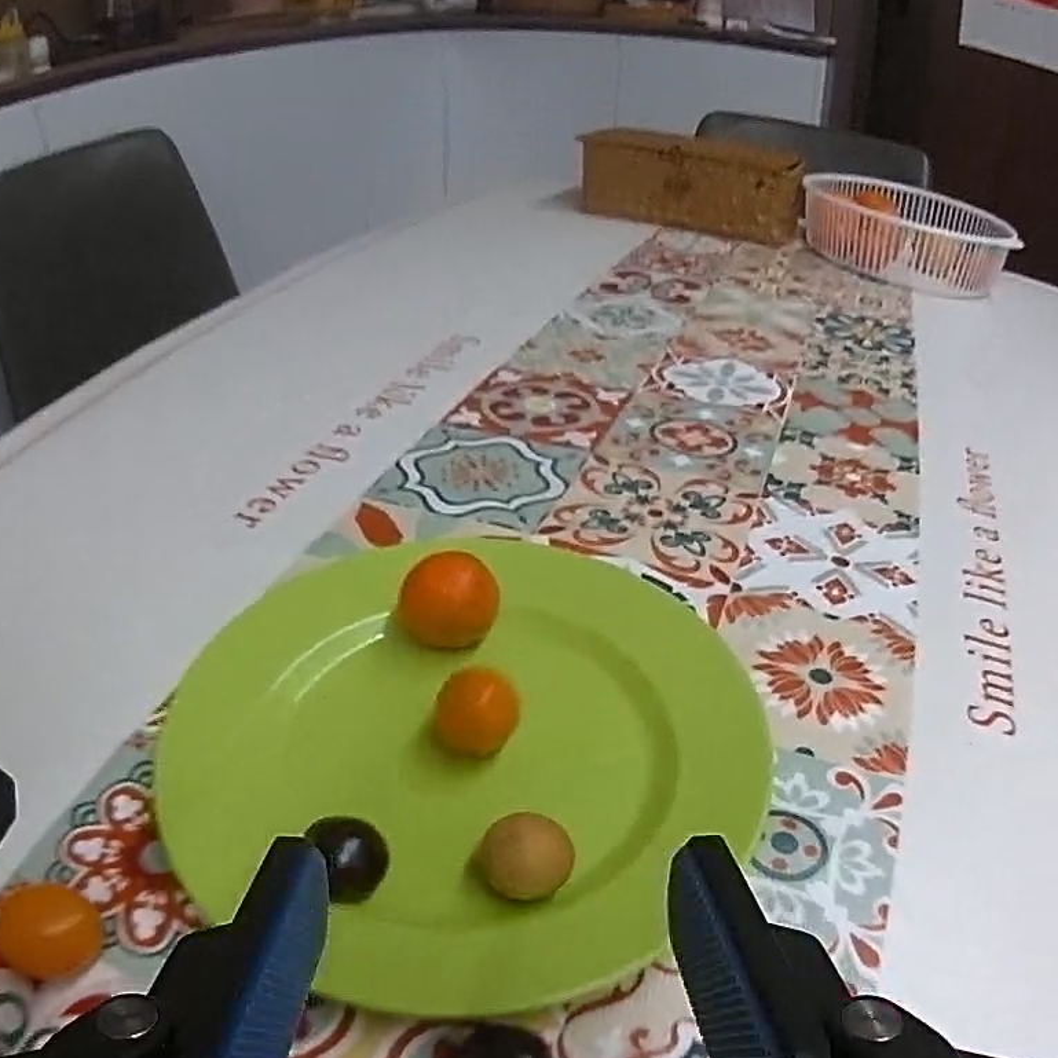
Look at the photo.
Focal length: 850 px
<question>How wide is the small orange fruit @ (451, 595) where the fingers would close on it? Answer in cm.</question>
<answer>About 3.9 cm</answer>
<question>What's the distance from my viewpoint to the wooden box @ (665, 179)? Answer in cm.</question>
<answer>About 88.1 cm</answer>
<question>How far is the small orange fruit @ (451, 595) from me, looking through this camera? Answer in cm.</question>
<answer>About 33.2 cm</answer>
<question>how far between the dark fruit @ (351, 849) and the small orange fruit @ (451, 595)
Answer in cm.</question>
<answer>About 11.6 cm</answer>
